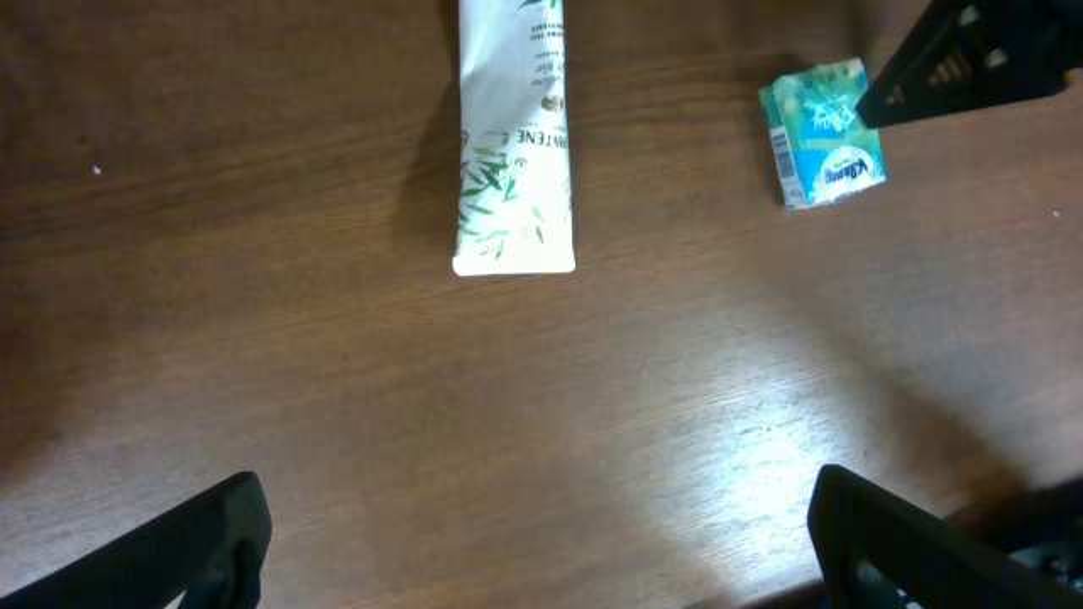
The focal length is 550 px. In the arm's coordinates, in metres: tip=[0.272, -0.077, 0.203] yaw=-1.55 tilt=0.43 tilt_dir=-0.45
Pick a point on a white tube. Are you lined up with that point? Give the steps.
White tube: pixel (516, 170)
Where the gripper would land: (463, 336)
Error right in the image ~ 0.023 m
Error up in the image ~ 0.086 m
Image right, in the arm's axes = (cos(yaw), sin(yaw)) = (cos(-1.55), sin(-1.55)) = (0.021, -1.000)
Image up, in the arm's axes = (-sin(yaw), cos(yaw)) = (1.000, 0.021)
Move = error right * image right + error up * image up = 0.023 * (0.021, -1.000) + 0.086 * (1.000, 0.021) = (0.086, -0.021) m
Goal = tip + move = (0.272, -0.077) + (0.086, -0.021) = (0.358, -0.098) m
Distance to move = sqrt(0.086**2 + (-0.021)**2) = 0.089 m
Lined up (within 0.02 m)? 0.089 >= 0.02, so no
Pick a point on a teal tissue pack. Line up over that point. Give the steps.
Teal tissue pack: pixel (830, 154)
Where the gripper would land: (463, 336)
Error right in the image ~ 0.204 m
Error up in the image ~ 0.104 m
Image right, in the arm's axes = (cos(yaw), sin(yaw)) = (cos(-1.55), sin(-1.55)) = (0.021, -1.000)
Image up, in the arm's axes = (-sin(yaw), cos(yaw)) = (1.000, 0.021)
Move = error right * image right + error up * image up = 0.204 * (0.021, -1.000) + 0.104 * (1.000, 0.021) = (0.108, -0.202) m
Goal = tip + move = (0.272, -0.077) + (0.108, -0.202) = (0.380, -0.279) m
Distance to move = sqrt(0.108**2 + (-0.202)**2) = 0.229 m
Lined up before the move (within 0.02 m)? 0.229 >= 0.02, so no
